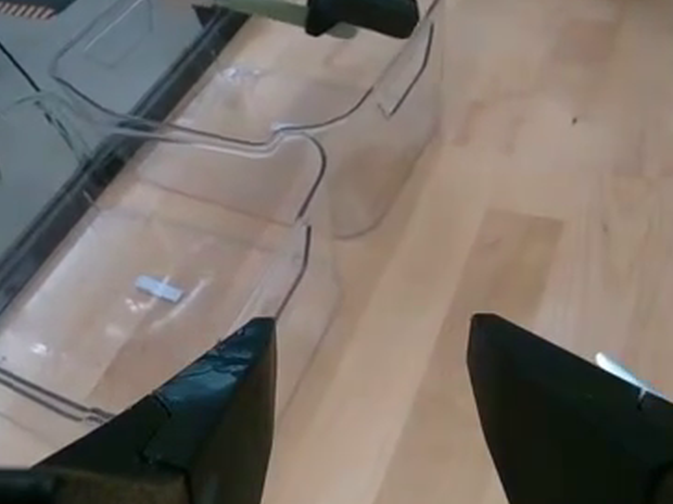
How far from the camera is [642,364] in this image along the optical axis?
0.309 metres

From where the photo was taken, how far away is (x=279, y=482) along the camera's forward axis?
0.305 meters

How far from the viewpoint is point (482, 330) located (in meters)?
0.101

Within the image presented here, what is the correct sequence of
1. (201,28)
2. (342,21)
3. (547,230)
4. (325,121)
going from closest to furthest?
1. (342,21)
2. (547,230)
3. (325,121)
4. (201,28)

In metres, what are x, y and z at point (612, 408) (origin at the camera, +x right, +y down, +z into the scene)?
(0.032, 0.018, 0.070)

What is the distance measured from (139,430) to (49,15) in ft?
9.796

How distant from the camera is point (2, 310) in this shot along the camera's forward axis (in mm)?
416

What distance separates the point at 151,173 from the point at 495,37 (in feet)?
1.007

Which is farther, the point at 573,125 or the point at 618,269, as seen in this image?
the point at 573,125

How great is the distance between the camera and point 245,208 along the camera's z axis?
43.7 cm

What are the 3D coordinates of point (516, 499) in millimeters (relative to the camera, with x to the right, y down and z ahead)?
(26, 36, 89)

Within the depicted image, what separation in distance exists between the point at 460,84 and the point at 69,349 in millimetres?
348

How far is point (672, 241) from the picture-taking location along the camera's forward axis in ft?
1.147

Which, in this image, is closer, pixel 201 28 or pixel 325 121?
pixel 325 121

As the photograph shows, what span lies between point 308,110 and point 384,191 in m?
0.118

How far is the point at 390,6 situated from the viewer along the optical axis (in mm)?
323

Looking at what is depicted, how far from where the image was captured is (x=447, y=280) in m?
0.364

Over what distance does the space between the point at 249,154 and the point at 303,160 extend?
0.047 m

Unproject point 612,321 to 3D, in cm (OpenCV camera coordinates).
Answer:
(14.8, 3.7, 32.6)

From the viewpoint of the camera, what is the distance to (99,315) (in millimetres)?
400

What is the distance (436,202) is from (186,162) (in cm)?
20.7

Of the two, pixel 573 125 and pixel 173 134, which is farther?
pixel 173 134

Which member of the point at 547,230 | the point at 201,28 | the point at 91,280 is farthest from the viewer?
the point at 201,28
